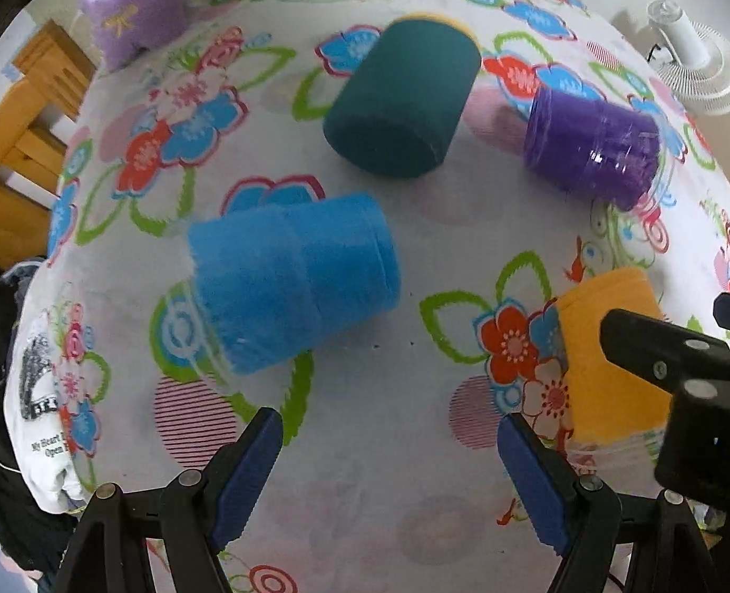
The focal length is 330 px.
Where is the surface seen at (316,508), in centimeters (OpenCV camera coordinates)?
(-2.7, 10.9, 14.2)

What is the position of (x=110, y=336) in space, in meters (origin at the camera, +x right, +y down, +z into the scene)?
(-0.172, 0.021, 0.167)

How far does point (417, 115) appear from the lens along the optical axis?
0.13m

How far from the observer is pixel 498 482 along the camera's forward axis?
139 mm

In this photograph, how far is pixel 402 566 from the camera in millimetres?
131

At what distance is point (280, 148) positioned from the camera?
0.611 ft

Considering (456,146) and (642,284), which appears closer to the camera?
(642,284)

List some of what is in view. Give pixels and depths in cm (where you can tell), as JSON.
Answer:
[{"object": "purple cup", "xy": [590, 145], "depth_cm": 12.5}, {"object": "wooden chair", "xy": [20, 132]}, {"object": "blue cup", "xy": [293, 282], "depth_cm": 10.6}, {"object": "purple plush toy", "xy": [132, 5]}, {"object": "flowered cloth", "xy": [385, 379], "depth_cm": 15.4}, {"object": "white fan", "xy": [696, 58]}]

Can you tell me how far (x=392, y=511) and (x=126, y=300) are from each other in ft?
0.68

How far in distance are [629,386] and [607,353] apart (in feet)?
0.10

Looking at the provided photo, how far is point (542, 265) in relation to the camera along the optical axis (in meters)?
0.16

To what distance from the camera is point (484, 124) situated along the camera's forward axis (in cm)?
18.4

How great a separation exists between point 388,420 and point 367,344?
1.54 inches

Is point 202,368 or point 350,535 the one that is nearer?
point 350,535

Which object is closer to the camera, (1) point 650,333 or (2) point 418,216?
(1) point 650,333

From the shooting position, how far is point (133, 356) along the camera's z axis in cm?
16.3

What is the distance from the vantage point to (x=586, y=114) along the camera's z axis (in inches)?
4.77

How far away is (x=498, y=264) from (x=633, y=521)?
0.460 ft
